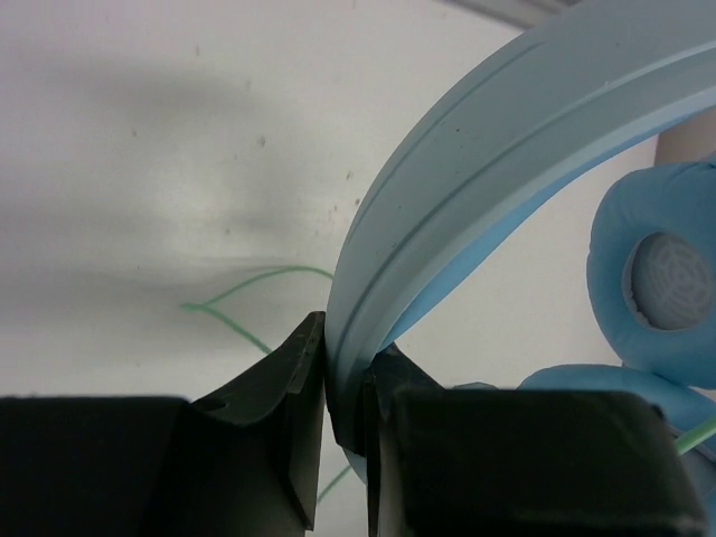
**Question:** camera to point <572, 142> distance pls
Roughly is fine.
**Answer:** About 3 inches.

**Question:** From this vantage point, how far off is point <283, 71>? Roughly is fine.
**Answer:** It's about 14 inches away.

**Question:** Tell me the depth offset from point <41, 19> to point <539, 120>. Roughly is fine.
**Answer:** Just about -8 inches.

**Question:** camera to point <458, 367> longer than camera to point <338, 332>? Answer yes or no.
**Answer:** yes

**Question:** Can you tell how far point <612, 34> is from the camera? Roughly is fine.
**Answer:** The depth is 3 inches.

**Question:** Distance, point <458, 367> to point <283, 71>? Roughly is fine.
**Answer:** Just about 15 inches.

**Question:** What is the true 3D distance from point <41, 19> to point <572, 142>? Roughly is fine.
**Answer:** I get 14 inches.

